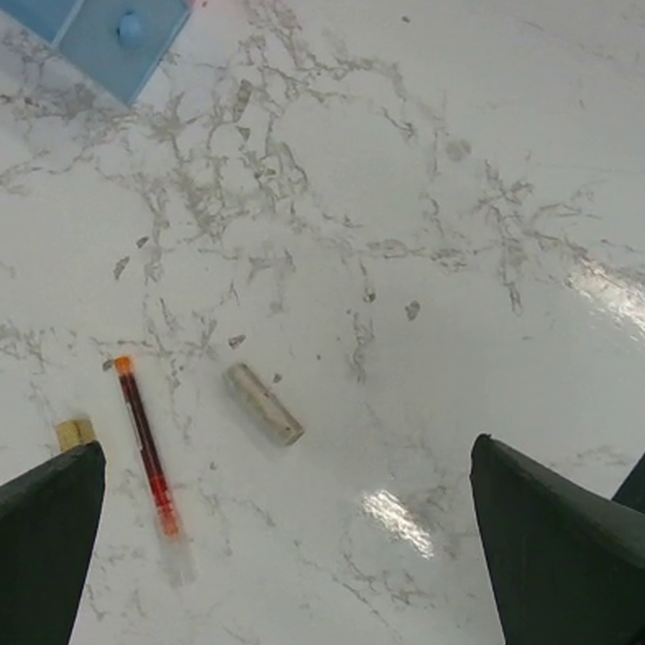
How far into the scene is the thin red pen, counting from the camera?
15.1 in
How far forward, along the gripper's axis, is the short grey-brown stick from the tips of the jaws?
5.3 in
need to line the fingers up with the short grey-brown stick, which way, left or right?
Left
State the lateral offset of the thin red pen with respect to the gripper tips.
Left by 3.3 in
